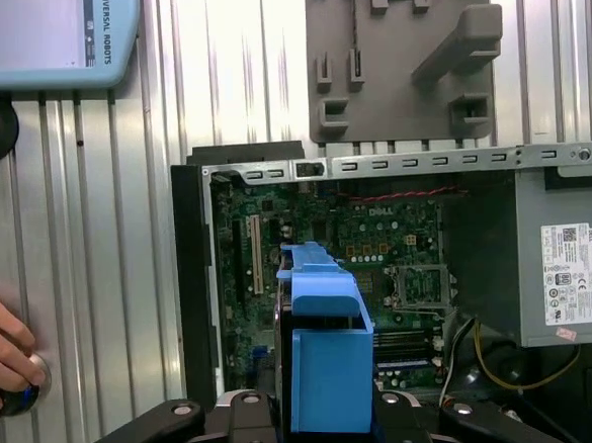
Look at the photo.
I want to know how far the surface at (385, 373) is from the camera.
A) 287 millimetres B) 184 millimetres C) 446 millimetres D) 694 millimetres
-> C
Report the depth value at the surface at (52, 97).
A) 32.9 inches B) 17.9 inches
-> B
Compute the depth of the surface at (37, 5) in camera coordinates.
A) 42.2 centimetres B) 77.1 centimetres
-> A
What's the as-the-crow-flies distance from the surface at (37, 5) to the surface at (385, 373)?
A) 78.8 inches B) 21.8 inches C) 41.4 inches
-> B
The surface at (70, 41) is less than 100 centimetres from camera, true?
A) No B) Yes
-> B
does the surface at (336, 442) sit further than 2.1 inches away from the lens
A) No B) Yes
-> B
